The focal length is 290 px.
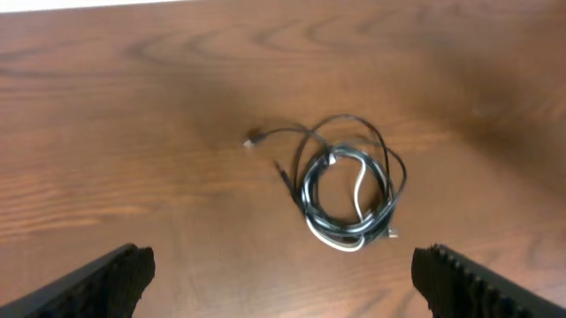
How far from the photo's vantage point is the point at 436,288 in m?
0.09

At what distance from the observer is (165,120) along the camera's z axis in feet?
1.38

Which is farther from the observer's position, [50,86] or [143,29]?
[143,29]

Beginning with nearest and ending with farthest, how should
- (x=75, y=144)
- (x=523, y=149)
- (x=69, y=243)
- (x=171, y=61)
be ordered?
1. (x=69, y=243)
2. (x=75, y=144)
3. (x=171, y=61)
4. (x=523, y=149)

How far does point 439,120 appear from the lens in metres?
0.49

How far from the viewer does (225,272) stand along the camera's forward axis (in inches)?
14.46

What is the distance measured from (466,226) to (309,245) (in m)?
0.25

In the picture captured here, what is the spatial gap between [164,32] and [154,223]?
0.31m

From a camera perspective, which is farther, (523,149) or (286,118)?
(523,149)

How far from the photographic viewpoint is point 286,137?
1.443 feet

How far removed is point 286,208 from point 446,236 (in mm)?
245

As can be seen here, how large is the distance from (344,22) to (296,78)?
159mm

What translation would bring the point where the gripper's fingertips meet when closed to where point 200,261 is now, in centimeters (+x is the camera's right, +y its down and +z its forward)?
(-10.8, 9.7, 27.1)

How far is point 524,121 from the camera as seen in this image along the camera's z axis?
1.708 ft

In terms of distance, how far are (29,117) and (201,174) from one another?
249 millimetres

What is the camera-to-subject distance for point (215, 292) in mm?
358

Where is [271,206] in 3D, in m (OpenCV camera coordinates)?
(-0.020, 0.065, 0.403)

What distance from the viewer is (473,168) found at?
473 mm

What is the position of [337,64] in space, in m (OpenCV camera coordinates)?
(0.090, -0.164, 0.497)

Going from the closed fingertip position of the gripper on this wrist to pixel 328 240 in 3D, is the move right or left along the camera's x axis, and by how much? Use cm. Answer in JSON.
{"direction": "right", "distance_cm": 6.0}

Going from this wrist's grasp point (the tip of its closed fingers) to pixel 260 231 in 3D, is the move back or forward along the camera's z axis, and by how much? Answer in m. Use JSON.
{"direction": "forward", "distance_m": 0.295}

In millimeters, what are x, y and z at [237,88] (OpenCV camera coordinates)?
(-76, -112, 454)

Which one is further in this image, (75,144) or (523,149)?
(523,149)

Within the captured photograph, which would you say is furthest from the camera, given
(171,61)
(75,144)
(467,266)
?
(171,61)

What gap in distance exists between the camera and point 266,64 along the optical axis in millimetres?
476

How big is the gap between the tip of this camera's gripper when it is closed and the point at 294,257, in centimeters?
30.7

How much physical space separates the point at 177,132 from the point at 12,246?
0.23m
